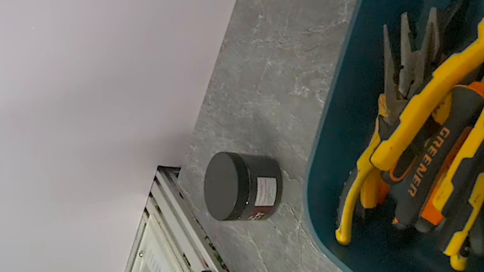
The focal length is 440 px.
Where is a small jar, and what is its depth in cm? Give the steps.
Pixel: (243, 184)
Edges: (203, 186), (282, 186)
Size in the image = 282 - 203 = 79 px
True size ≈ 8.6 cm
Distance from the camera = focal length · true size / size in the image = 440 · 8.6 / 79 = 47.9 cm
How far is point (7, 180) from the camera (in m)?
0.617
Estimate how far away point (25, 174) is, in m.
0.627
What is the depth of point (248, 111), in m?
0.533
